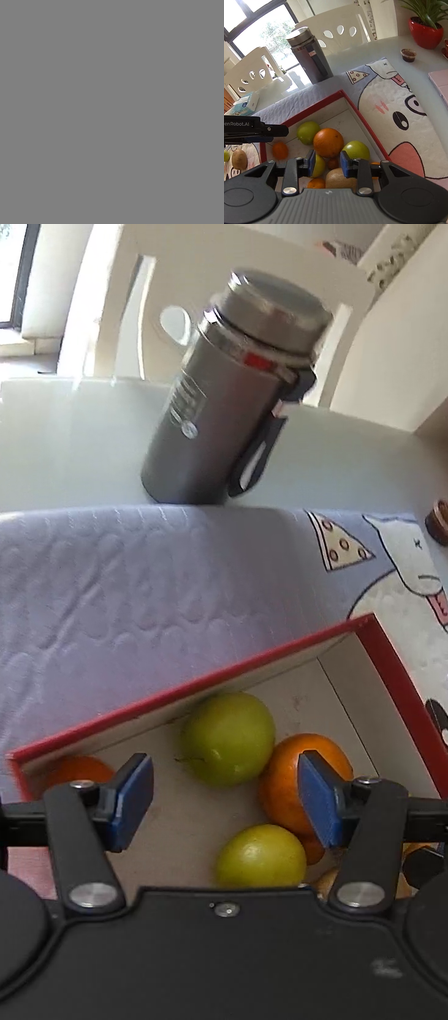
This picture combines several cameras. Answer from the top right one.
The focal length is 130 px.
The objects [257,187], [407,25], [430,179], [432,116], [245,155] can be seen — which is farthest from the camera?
[407,25]

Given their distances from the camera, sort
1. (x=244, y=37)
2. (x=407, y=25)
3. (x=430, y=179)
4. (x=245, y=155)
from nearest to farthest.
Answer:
(x=430, y=179)
(x=245, y=155)
(x=407, y=25)
(x=244, y=37)

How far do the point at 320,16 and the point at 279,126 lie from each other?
1.788 ft

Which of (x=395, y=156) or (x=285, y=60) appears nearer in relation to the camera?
(x=395, y=156)

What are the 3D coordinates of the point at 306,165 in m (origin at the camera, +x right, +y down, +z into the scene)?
(-0.022, 0.041, 0.091)

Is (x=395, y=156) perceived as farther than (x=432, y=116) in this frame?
No

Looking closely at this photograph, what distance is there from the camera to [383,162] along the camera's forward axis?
85 millimetres

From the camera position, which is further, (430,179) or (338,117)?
(338,117)

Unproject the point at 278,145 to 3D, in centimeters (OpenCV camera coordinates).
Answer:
(-12.9, 7.5, 26.3)

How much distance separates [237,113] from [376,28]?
864mm

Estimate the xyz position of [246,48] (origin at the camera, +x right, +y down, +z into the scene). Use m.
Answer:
(-1.262, -0.963, 1.359)

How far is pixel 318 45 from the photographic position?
31.6 cm

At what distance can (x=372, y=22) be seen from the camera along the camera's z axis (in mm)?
622

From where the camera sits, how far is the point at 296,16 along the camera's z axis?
4.091ft

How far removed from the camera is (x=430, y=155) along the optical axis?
0.606 ft

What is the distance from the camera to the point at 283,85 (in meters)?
0.492

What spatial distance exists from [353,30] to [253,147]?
654mm

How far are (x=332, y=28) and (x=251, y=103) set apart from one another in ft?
1.623

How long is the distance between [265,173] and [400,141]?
23.2 centimetres

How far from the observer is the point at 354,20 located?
509 mm

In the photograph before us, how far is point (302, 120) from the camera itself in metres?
0.269

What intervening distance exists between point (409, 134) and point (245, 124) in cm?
26.8

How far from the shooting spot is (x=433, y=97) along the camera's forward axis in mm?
271
